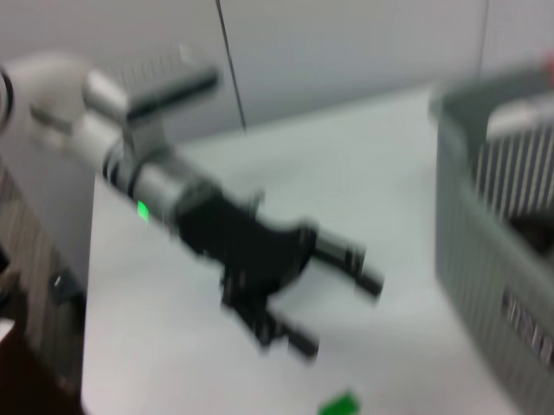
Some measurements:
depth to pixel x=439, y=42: 77.3 cm.
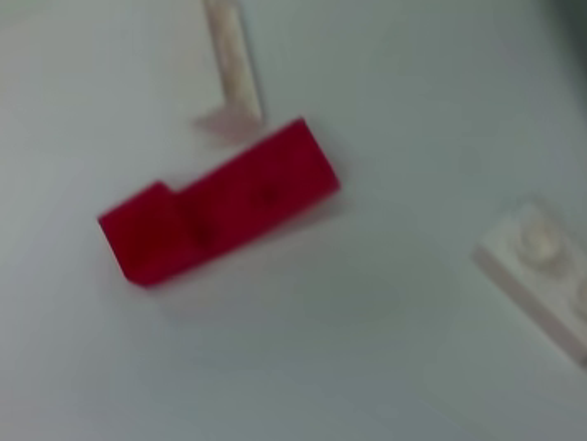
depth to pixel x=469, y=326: 20.8 cm.
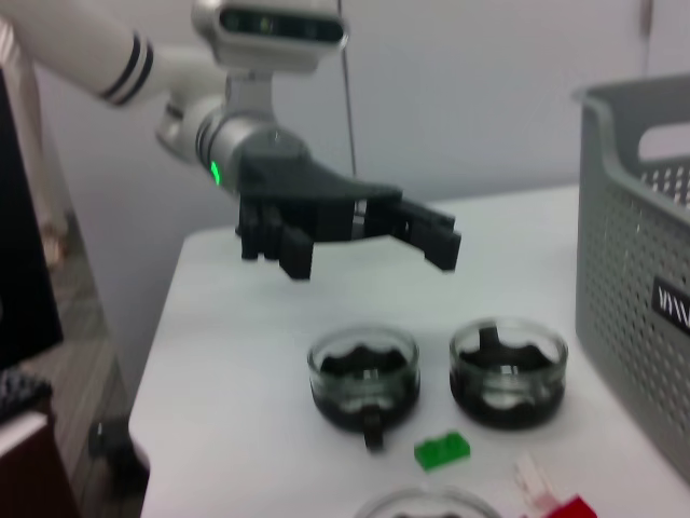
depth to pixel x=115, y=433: 142.9 cm.
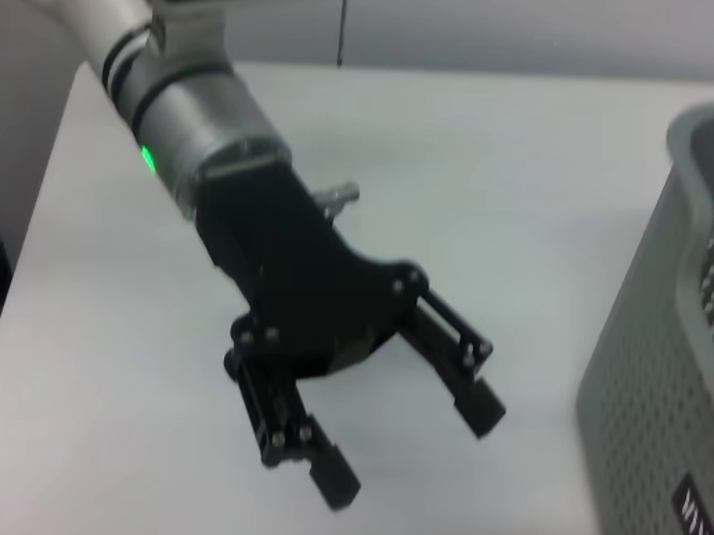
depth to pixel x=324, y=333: 33.5 cm.
